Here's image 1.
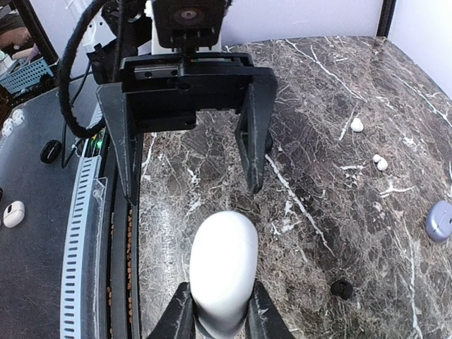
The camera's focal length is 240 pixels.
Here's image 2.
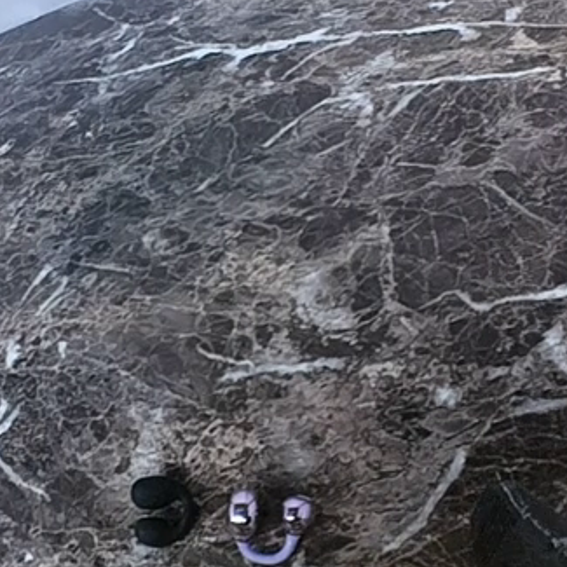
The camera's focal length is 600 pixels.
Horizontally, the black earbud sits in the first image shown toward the right.
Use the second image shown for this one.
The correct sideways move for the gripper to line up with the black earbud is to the left.
